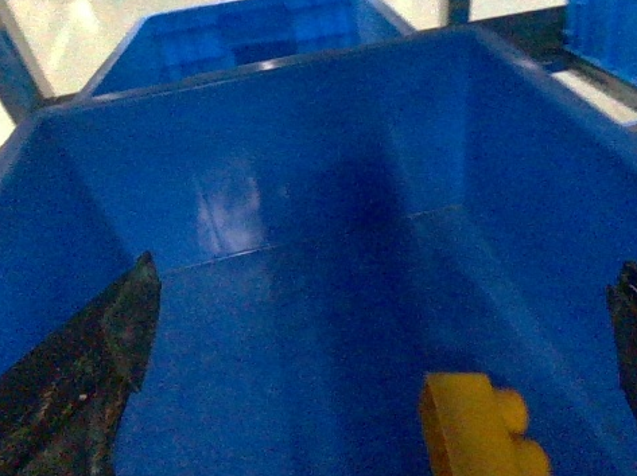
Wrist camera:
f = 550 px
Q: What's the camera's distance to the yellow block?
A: 272 mm
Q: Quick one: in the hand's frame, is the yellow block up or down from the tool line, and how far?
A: Down by 183 mm
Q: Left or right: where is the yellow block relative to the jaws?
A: Right
